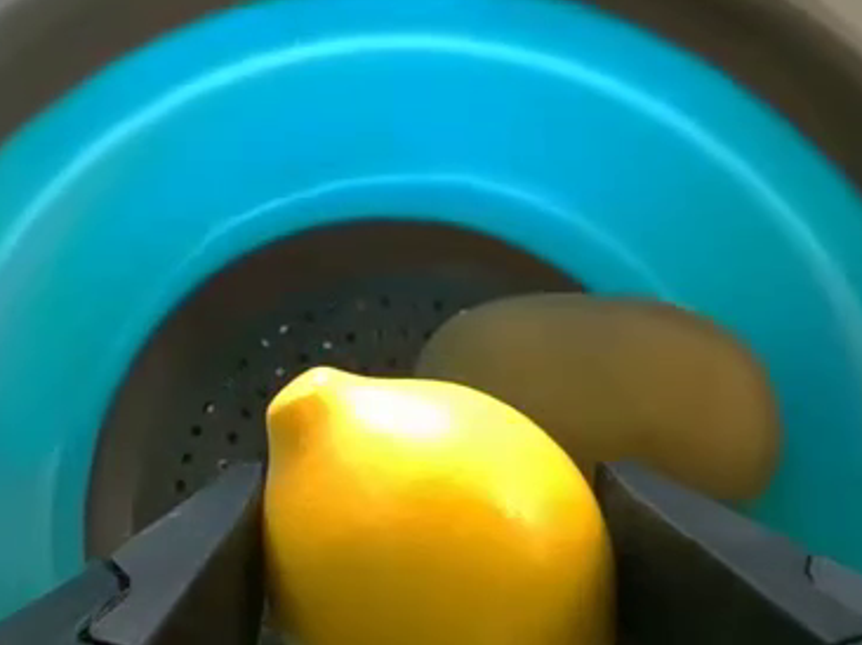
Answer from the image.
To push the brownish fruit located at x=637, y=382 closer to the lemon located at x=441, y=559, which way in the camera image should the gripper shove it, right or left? left
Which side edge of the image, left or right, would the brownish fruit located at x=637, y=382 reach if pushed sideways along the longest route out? left
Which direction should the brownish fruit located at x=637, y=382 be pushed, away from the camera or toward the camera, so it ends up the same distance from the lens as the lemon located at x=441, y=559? toward the camera
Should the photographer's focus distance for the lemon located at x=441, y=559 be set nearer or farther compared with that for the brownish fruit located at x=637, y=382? nearer
